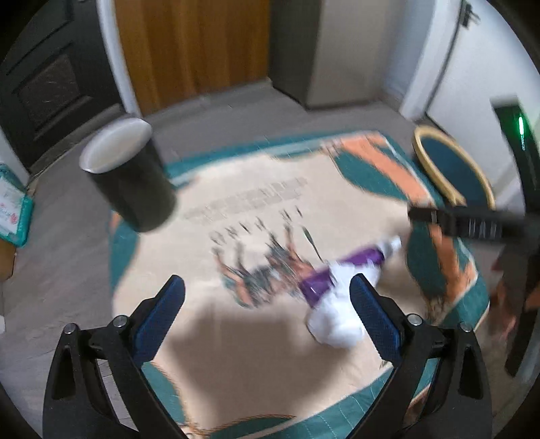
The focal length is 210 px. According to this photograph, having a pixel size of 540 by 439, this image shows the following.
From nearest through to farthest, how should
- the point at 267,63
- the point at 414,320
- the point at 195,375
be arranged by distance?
the point at 414,320, the point at 195,375, the point at 267,63

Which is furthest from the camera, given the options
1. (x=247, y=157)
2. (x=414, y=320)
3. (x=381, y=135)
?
(x=381, y=135)

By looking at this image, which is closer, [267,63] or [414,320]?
[414,320]

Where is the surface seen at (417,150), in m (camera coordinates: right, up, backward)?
(0.287, 0.136, -0.305)

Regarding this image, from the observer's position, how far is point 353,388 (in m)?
0.144

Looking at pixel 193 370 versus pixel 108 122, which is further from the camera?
pixel 108 122

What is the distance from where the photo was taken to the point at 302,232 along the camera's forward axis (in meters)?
0.243

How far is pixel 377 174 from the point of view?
29.7 cm

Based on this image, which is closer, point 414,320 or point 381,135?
point 414,320

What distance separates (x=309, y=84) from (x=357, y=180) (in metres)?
0.639

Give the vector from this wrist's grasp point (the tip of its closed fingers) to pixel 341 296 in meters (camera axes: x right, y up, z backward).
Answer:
(0.066, -0.032, -0.039)

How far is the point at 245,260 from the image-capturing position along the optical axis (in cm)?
22.1

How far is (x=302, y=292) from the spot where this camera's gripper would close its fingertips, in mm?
88

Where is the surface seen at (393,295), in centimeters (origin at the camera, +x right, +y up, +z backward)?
(14.5, -8.5, -19.8)

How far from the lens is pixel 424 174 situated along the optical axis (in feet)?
0.973

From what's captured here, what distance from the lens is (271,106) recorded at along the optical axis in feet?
2.690

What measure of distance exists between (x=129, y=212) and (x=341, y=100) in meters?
0.981

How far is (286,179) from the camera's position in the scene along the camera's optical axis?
11.04 inches

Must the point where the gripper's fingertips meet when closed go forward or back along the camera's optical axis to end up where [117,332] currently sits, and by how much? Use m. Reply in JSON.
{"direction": "back", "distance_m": 0.076}

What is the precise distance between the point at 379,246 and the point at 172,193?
250mm

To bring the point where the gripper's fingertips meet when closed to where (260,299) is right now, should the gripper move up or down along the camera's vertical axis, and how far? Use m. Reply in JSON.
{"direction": "down", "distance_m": 0.043}

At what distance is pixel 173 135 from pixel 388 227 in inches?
30.43

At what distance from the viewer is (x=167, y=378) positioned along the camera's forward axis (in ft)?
0.473

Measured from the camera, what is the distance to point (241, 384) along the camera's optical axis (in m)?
0.150

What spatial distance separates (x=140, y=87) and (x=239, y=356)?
85.0 centimetres

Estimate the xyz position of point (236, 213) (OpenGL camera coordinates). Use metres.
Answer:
(-0.037, 0.010, -0.251)

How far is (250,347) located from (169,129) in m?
0.832
